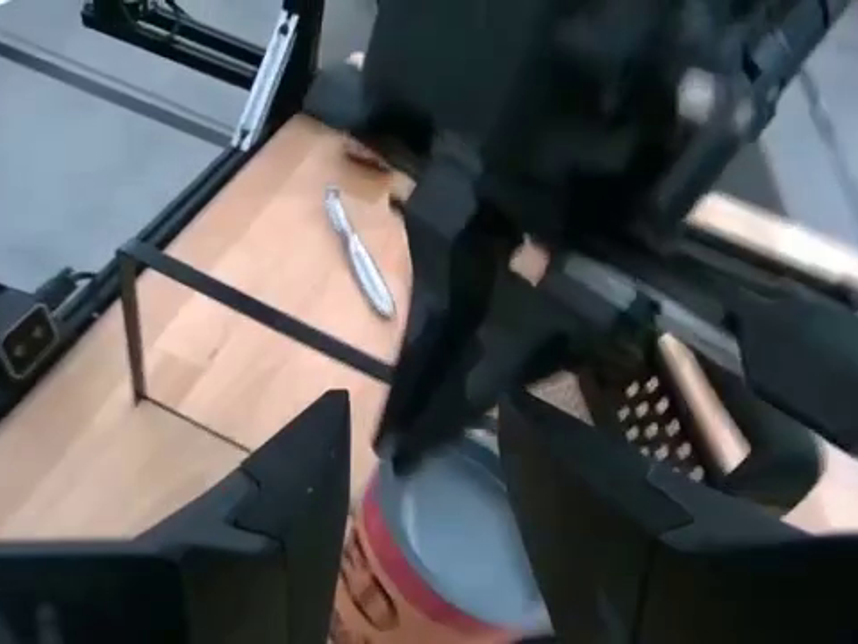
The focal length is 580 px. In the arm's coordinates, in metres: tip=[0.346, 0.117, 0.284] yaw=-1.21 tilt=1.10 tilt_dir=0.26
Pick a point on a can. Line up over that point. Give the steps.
Can: at (437, 587)
Where the gripper would land: (369, 547)
Error right in the image ≈ 0.019 m
Error up in the image ≈ -0.009 m
Image right, in the arm's axes = (cos(yaw), sin(yaw)) = (cos(-1.21), sin(-1.21)) = (0.353, -0.936)
Image up, in the arm's axes = (-sin(yaw), cos(yaw)) = (0.936, 0.353)
Move = error right × image right + error up × image up = 0.019 × (0.353, -0.936) + (-0.009) × (0.936, 0.353) = (-0.002, -0.021) m
Target = tip + move = (0.346, 0.117) + (-0.002, -0.021) = (0.344, 0.096) m
Length of the move = √((-0.002)² + (-0.021)²) = 0.021 m
Lined up to begin with (within 0.02 m)? 0.021 ≥ 0.02, so no
